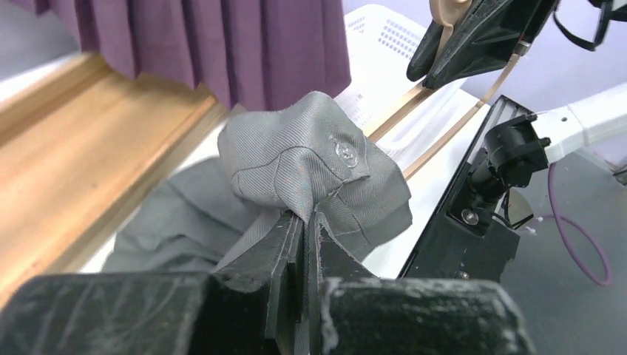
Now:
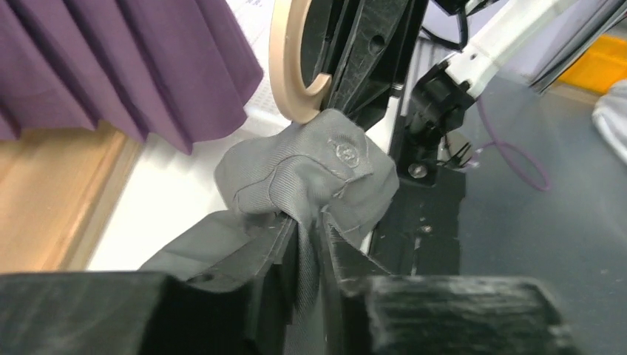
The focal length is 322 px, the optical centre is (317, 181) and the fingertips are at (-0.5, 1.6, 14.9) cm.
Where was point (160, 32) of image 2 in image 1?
[283, 13]
